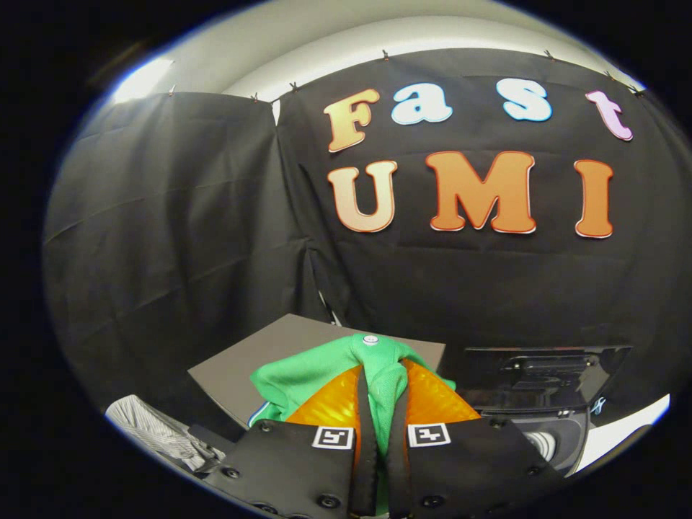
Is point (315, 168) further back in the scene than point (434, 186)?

yep

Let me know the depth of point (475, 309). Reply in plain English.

Depth: 30.0 inches.

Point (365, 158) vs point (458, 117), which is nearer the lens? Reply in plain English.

The nearer one is point (458, 117).

